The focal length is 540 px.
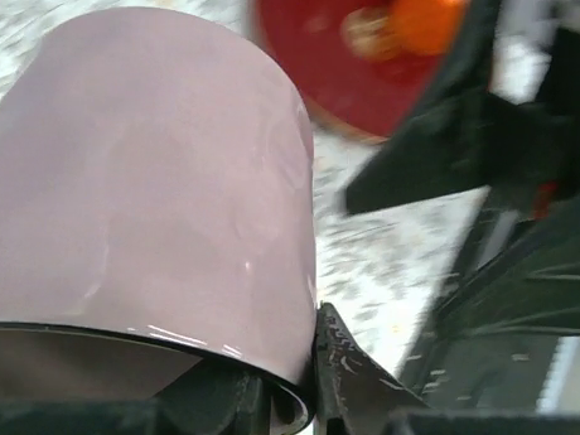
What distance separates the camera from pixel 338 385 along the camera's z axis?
3.33 inches

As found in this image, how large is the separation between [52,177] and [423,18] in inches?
22.55

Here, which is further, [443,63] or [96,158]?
[443,63]

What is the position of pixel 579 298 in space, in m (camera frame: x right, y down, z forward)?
(0.101, 0.028, 0.185)

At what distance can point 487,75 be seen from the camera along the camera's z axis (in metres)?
0.246

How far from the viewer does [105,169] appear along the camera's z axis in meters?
0.101

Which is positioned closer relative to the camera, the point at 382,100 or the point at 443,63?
the point at 443,63

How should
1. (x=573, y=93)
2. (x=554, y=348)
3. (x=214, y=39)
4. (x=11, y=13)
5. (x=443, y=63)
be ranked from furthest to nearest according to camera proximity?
(x=554, y=348)
(x=11, y=13)
(x=443, y=63)
(x=573, y=93)
(x=214, y=39)

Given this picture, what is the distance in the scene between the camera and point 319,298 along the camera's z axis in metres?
0.520

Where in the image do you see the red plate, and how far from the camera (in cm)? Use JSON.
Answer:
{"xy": [329, 61], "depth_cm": 60.4}

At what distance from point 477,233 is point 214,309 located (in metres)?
0.536

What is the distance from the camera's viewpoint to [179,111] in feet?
0.372

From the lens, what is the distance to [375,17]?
64.0cm

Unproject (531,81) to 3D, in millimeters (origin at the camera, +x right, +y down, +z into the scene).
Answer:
(304, -171, 683)

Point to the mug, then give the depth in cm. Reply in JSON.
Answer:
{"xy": [127, 188], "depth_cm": 10.0}

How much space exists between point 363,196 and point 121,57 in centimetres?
15.5

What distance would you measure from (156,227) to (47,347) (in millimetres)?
71

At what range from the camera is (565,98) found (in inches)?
8.99

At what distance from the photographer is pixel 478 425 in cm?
3.3
